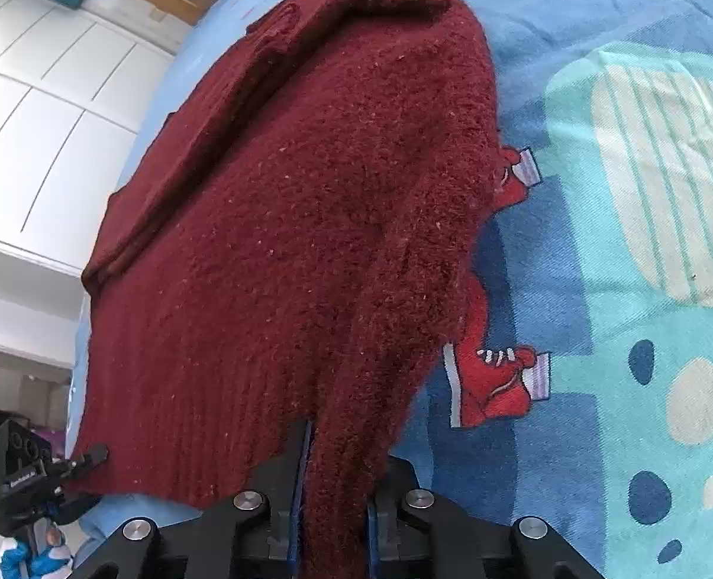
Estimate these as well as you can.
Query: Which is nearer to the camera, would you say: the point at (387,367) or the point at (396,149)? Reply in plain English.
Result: The point at (387,367) is in front.
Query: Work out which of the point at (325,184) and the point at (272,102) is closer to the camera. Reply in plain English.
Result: The point at (325,184) is closest.
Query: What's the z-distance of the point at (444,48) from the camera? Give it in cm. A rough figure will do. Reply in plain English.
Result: The camera is 11 centimetres from the point at (444,48).
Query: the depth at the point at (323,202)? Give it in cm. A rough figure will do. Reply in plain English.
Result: I'd say 13 centimetres.
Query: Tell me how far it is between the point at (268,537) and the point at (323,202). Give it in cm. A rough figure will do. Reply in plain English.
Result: Best guess: 11 centimetres.
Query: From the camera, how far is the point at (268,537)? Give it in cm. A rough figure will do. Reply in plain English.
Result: The camera is 6 centimetres from the point at (268,537).
